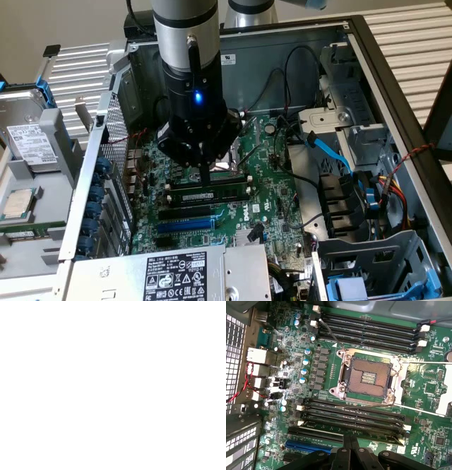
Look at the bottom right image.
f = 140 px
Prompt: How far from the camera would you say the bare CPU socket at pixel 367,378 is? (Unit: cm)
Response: 20.2 centimetres

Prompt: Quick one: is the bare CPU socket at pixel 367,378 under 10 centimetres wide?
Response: yes

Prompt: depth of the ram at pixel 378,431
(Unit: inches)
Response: 8.0 inches

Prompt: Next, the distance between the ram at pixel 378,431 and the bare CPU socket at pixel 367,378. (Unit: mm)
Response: 80 millimetres

